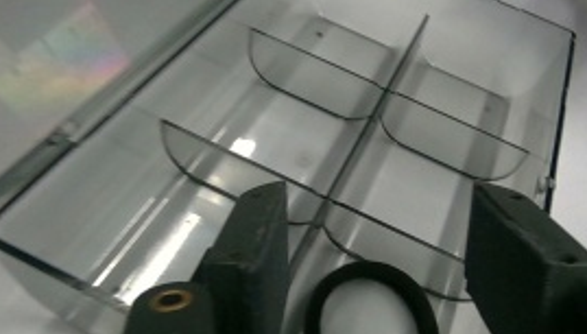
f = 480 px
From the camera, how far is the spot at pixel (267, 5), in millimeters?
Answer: Depth: 203 mm.
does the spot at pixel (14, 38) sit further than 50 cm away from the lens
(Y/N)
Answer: N
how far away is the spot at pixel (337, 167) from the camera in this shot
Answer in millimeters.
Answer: Depth: 191 mm.
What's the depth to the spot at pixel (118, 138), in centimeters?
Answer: 14.3 cm or so.
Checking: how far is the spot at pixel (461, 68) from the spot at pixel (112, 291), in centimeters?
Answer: Roughly 18.2 cm.
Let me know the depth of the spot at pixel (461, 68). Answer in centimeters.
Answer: The camera is 22.9 cm from the spot at pixel (461, 68).
